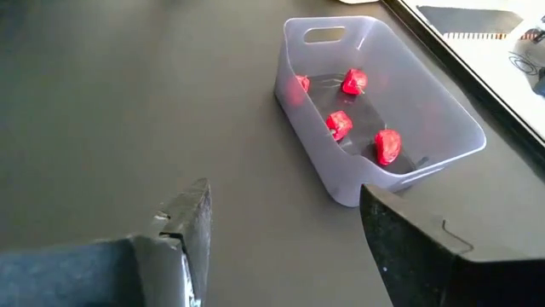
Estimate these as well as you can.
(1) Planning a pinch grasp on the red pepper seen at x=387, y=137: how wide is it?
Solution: 27 mm.
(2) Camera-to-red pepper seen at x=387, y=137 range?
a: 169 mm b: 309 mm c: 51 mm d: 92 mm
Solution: b
